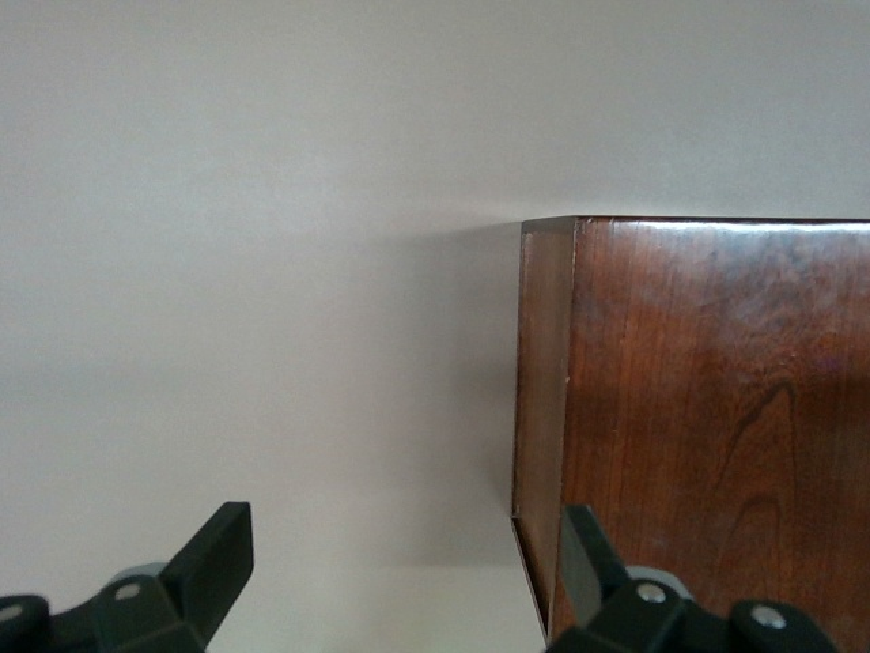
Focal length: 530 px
What advance is still needed to bring the fingertips level with the box near [707, 423]? Round it.
22 cm
Test item: indicate whether the box near [707, 423] is located left or right of the gripper.
Right
